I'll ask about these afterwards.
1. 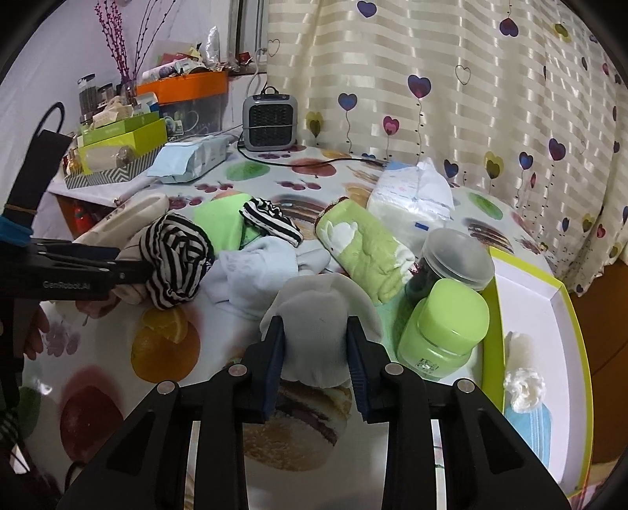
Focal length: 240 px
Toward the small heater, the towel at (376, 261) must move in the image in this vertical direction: up.
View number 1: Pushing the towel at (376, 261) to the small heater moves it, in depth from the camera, farther
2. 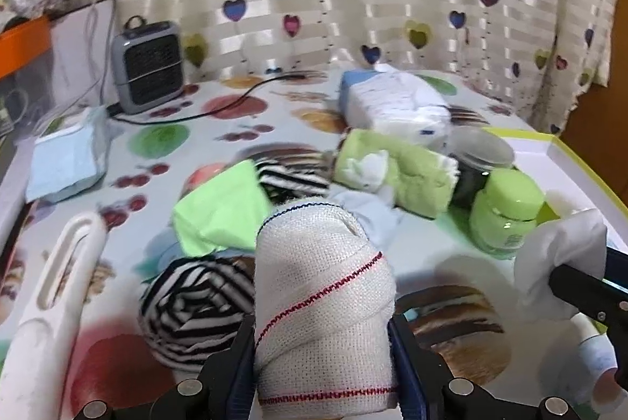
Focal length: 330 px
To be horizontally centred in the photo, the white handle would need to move right.
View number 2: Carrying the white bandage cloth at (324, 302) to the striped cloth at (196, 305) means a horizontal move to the left in the frame.
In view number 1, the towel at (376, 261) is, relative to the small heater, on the right.
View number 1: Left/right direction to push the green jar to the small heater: left.
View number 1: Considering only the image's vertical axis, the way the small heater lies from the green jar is up.
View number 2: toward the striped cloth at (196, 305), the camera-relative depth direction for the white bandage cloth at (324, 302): farther
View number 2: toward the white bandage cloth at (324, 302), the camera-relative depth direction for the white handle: closer
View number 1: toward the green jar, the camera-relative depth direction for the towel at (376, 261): closer
